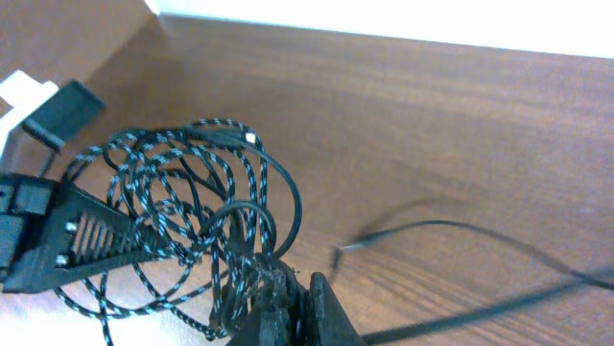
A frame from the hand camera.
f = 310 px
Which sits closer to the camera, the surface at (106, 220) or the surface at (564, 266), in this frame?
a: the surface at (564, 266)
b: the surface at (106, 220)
b
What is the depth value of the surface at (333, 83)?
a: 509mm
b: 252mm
a
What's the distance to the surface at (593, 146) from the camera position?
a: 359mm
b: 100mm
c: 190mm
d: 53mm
a
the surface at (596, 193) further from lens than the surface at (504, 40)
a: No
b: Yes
a
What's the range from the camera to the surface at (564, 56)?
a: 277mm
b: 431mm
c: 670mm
b
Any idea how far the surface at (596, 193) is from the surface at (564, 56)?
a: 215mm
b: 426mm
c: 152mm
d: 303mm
a
